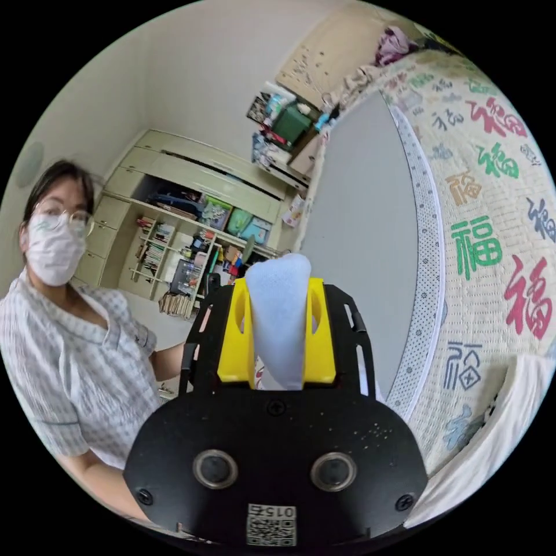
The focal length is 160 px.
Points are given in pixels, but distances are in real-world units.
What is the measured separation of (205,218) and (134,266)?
5.410ft

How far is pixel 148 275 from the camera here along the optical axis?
243.8cm

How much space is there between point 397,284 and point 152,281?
342.7cm

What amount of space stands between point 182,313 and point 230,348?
2867 millimetres

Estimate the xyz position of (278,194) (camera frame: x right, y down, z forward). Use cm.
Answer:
(0.6, -167.5, 274.9)

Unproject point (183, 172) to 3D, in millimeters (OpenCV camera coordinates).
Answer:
(-1658, -1974, 2146)

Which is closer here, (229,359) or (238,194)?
(229,359)

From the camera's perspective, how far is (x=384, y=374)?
0.293 m

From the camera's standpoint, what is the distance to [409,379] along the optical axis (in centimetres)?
24.2

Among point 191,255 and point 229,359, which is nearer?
point 229,359

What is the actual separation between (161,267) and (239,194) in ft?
6.309

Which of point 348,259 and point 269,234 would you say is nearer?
point 348,259

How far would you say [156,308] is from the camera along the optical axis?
2.518 metres

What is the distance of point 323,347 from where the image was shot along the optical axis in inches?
2.76

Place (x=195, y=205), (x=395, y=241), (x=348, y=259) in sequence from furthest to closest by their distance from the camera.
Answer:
(x=195, y=205) > (x=348, y=259) > (x=395, y=241)

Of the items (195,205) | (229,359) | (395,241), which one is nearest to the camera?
(229,359)

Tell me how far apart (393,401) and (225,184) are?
3.185 m

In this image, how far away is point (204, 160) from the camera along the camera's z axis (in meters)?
2.209

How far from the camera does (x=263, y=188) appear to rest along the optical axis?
264.0 cm

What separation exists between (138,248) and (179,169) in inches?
63.40

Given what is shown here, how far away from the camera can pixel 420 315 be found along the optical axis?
26.8 centimetres

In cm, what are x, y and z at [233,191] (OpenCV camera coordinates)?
(-77.9, -162.6, 248.6)

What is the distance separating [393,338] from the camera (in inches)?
12.01
